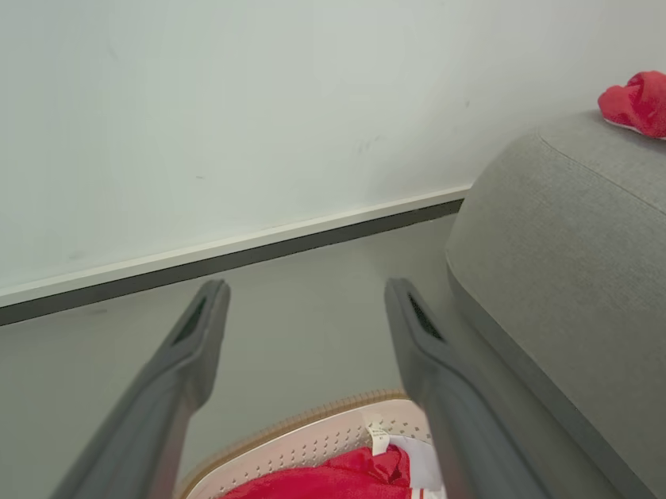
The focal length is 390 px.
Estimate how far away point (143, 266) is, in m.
0.633
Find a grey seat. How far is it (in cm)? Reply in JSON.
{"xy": [627, 255], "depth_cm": 36.2}
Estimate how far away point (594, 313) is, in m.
0.393
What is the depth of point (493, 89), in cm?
69.1
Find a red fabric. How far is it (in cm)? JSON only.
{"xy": [659, 109], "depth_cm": 37.5}
